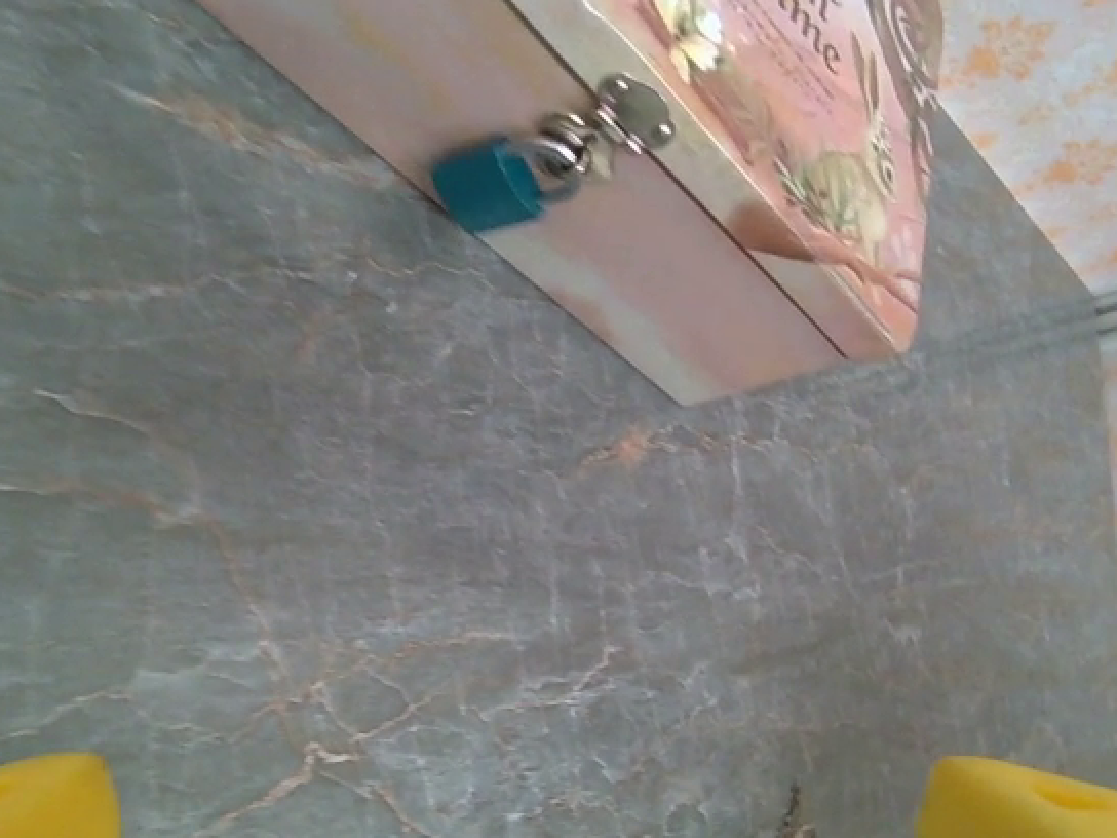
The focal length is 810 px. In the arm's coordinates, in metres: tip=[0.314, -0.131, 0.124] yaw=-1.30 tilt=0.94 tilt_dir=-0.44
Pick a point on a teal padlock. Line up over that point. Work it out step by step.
Teal padlock: at (489, 185)
Spot straight below the gripper: (180, 736)
Error right in the image ≈ 0.064 m
Error up in the image ≈ 0.144 m
Image right, in the arm's axes = (cos(yaw), sin(yaw)) = (cos(-1.30), sin(-1.30)) = (0.267, -0.964)
Image up, in the arm's axes = (-sin(yaw), cos(yaw)) = (0.964, 0.267)
Move = error right × image right + error up × image up = 0.064 × (0.267, -0.964) + 0.144 × (0.964, 0.267) = (0.156, -0.023) m
Goal = tip + move = (0.314, -0.131) + (0.156, -0.023) = (0.470, -0.154) m
Distance to move = √(0.156² + (-0.023)²) = 0.158 m
Lined up to begin with (within 0.02 m)? 0.158 ≥ 0.02, so no
